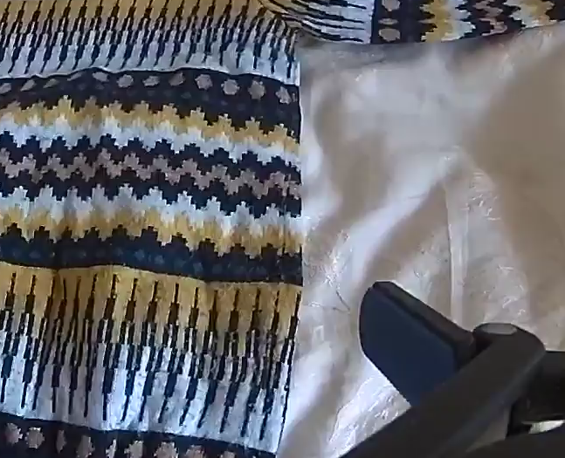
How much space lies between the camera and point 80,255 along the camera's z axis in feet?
1.140

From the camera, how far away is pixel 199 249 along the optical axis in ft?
1.184

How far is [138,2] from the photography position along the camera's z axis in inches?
17.54

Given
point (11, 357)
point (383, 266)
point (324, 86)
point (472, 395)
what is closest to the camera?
point (472, 395)

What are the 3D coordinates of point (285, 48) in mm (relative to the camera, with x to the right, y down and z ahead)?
(4, -122, 432)

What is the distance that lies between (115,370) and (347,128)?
0.677 ft

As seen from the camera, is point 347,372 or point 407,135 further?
point 407,135

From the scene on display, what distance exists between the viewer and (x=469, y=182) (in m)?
0.392

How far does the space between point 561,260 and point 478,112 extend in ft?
0.398

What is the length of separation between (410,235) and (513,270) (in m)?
0.065

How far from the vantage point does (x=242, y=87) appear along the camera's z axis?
407 millimetres

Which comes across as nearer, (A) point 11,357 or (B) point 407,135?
(A) point 11,357

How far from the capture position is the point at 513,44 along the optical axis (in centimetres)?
42.6

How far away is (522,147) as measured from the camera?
1.300 ft

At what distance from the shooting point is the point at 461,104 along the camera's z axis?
16.64 inches

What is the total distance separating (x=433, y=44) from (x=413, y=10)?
0.098 ft

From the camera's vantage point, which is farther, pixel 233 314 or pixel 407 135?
pixel 407 135

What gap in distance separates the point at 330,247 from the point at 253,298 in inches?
2.21

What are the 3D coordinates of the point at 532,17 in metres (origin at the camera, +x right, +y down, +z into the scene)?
(0.179, -0.139, 0.416)

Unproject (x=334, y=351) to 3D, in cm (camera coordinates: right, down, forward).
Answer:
(2.9, 6.6, 35.0)

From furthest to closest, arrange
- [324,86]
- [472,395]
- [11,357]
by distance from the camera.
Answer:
[324,86] → [11,357] → [472,395]

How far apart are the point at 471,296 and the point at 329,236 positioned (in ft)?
0.293

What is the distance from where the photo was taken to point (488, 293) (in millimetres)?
356
